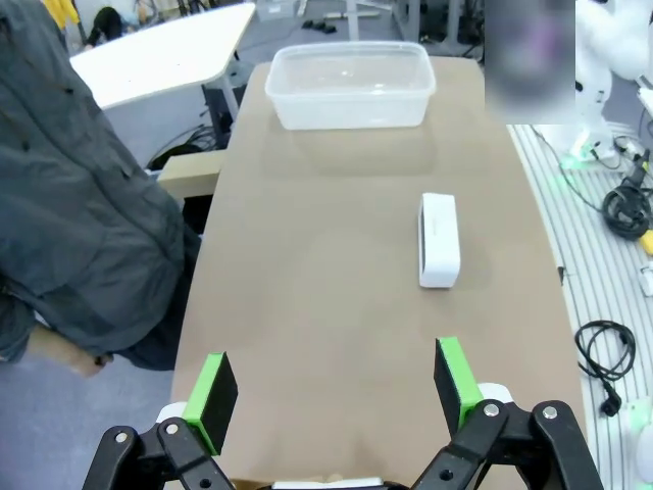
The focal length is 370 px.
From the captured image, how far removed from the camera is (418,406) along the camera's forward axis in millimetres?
448

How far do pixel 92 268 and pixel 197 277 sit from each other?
0.180 meters

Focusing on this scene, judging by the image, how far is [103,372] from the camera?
143.1cm

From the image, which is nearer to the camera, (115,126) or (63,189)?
(63,189)

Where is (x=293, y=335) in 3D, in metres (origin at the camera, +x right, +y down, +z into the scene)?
(-0.051, 0.120, 0.517)

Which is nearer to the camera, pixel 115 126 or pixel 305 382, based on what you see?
pixel 305 382

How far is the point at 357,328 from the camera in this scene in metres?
0.515

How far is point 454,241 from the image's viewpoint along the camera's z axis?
0.492m

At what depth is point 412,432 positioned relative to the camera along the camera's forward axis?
1.414 ft

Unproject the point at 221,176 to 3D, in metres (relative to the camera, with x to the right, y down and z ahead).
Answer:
(-0.210, -0.145, 0.695)

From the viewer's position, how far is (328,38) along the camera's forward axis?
271.0 cm

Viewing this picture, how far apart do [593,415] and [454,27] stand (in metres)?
2.536

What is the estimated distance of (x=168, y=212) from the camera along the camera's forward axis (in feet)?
2.289

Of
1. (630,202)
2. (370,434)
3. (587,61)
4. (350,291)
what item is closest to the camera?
(370,434)

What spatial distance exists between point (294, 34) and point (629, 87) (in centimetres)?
293.2

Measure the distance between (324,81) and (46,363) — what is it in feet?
6.133

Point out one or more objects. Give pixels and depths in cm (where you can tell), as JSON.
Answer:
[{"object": "clock", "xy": [439, 240], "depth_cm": 49.6}, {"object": "tub", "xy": [349, 86]}]

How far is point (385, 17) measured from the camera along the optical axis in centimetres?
284.7
